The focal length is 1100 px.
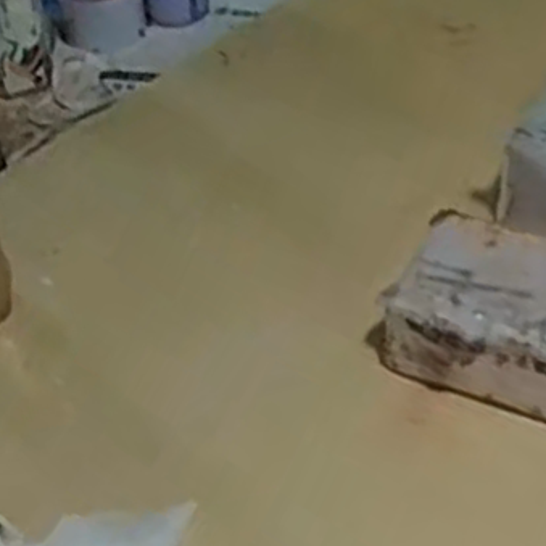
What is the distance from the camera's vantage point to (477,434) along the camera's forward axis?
26.38 inches

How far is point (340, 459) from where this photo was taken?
634 mm

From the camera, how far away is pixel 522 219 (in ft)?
2.49

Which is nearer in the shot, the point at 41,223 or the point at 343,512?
the point at 343,512

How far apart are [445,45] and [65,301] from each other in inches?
17.83

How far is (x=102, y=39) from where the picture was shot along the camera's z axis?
101.0cm

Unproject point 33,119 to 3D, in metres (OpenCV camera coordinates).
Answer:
(-0.204, -0.130, 0.928)

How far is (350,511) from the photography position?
61.0cm

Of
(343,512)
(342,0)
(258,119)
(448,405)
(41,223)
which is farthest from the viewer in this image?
(342,0)

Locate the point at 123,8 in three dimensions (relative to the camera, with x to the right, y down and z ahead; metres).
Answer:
(-0.140, -0.247, 1.015)

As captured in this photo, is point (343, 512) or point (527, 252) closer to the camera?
point (343, 512)

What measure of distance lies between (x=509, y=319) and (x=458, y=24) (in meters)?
0.46

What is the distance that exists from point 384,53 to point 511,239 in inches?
13.45

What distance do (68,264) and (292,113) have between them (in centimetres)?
24.8

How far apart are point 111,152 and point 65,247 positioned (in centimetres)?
12.1

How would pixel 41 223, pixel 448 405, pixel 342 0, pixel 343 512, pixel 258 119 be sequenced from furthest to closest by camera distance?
pixel 342 0 → pixel 258 119 → pixel 41 223 → pixel 448 405 → pixel 343 512

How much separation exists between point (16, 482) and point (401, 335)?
0.25m

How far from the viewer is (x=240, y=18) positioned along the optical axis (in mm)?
1025

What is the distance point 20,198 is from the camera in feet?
2.70

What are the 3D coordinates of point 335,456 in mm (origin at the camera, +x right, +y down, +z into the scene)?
(36, 104, 636)

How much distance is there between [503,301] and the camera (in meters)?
0.66

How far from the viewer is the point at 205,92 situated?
0.93m

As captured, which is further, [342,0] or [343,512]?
[342,0]
